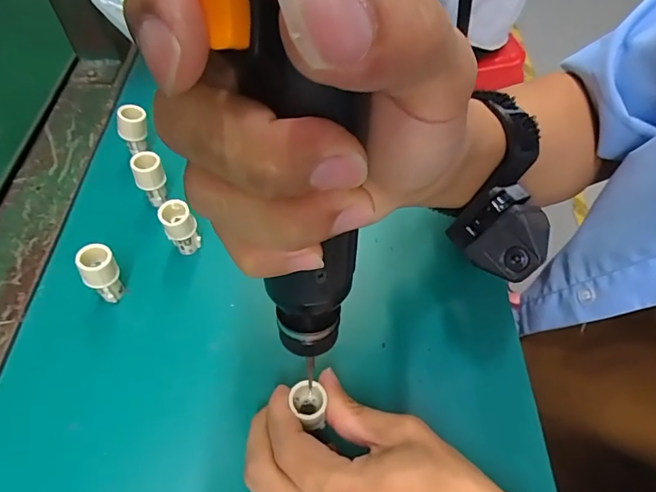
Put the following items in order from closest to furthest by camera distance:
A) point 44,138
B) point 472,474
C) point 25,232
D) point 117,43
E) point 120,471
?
point 472,474 < point 120,471 < point 25,232 < point 44,138 < point 117,43

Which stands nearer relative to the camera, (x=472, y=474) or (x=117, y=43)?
(x=472, y=474)

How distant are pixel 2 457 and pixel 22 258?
0.126 metres

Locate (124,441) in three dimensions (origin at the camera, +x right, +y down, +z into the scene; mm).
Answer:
(-110, 106, 248)

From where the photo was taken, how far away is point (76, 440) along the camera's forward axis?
246 millimetres

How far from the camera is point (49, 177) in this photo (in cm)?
34.5

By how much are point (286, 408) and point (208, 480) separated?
0.061m

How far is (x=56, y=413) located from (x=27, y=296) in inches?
3.17

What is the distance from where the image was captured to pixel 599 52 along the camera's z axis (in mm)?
269

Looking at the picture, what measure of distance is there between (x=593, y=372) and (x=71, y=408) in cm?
32.2

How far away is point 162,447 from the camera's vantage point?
9.67 inches

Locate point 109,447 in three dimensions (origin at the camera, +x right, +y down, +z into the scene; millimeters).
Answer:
(-117, 108, 245)

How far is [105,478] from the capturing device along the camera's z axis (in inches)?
9.29

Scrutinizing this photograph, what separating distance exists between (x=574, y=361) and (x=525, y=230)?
0.163 meters

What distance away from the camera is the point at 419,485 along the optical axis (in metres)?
0.181

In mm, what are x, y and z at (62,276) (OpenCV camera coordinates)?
(-173, 20, 299)

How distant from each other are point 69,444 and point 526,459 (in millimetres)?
245

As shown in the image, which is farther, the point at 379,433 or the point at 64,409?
the point at 64,409

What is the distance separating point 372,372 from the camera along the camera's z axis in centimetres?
27.4

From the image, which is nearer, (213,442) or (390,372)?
(213,442)

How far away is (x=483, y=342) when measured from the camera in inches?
11.09

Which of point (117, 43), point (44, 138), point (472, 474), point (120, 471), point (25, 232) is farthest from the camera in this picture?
point (117, 43)

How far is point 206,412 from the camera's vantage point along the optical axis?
0.254m
